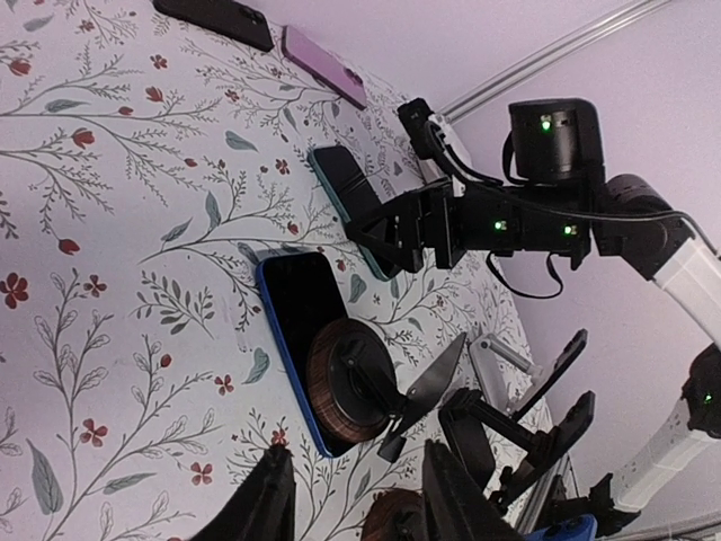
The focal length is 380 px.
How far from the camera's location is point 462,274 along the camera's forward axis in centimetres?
53.1

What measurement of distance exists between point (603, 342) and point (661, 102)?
473 mm

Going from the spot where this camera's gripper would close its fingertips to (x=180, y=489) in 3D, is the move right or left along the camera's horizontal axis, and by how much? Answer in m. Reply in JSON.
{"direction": "left", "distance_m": 0.092}

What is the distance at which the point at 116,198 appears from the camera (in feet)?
0.64

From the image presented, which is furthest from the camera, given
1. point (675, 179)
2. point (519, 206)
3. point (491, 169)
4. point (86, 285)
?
point (491, 169)

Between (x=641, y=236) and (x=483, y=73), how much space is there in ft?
1.89

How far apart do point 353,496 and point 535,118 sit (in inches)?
11.88

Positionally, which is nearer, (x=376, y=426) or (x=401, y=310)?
(x=376, y=426)

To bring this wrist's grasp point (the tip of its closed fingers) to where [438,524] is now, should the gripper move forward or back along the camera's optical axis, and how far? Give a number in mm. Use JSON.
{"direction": "back", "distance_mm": 20}

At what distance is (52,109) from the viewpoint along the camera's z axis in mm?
173

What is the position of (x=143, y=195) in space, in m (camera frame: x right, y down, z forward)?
(-0.133, -0.043, 0.211)

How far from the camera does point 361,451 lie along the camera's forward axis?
267 mm

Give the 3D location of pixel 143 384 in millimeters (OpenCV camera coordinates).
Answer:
(-111, 62, 172)

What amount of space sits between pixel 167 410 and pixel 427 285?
1.065ft

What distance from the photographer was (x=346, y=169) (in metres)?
0.39

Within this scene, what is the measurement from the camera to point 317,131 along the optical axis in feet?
1.27

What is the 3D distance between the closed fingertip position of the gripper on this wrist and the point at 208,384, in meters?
0.14

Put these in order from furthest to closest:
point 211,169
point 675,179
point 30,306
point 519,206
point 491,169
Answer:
point 491,169 > point 675,179 > point 519,206 > point 211,169 > point 30,306

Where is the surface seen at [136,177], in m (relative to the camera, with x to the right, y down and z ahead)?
(-0.139, -0.055, 0.211)

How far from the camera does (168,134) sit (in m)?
0.24

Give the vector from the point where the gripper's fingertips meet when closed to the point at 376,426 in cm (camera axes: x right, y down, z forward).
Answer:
(1.4, 6.6, 17.2)

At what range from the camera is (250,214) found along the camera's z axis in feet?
0.90

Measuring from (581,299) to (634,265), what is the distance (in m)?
0.45

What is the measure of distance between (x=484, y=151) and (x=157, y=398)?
0.74m

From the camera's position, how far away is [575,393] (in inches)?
25.47

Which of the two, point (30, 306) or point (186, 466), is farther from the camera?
point (186, 466)

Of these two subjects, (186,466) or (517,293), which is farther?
(517,293)
